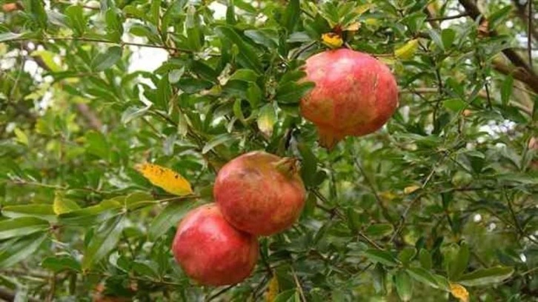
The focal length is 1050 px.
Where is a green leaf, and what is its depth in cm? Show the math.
Pixel: (93, 213)
Edge pixels: (60, 221), (122, 206)
Apparent size = sqrt((122 - 60)^2 + (221 - 206)^2) = 64 px
Physical size: about 5.6 cm
Distance from the camera = focal length * physical size / apparent size = 1050 * 5.6 / 64 = 91.9 cm
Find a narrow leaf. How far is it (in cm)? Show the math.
Pixel: (486, 276)
Edge pixels: (458, 281), (513, 271)
Apparent size = sqrt((513 - 458)^2 + (281 - 271)^2) = 56 px
Physical size: about 5.2 cm
Distance from the camera = focal length * physical size / apparent size = 1050 * 5.2 / 56 = 97.5 cm
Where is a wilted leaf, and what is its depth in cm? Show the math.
Pixel: (165, 179)
Edge pixels: (136, 165), (192, 192)
Apparent size = sqrt((192 - 136)^2 + (192 - 165)^2) = 62 px
Physical size: about 5.7 cm
Distance from the camera = focal length * physical size / apparent size = 1050 * 5.7 / 62 = 96.5 cm
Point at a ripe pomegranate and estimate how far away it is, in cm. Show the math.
Pixel: (347, 95)
Edge pixels: (301, 114), (393, 75)
Apparent size = sqrt((393 - 301)^2 + (114 - 75)^2) = 100 px
Physical size: about 8.2 cm
Distance from the camera = focal length * physical size / apparent size = 1050 * 8.2 / 100 = 86.1 cm
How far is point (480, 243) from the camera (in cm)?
139.3
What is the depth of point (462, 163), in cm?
107.6
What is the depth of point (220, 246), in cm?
90.7
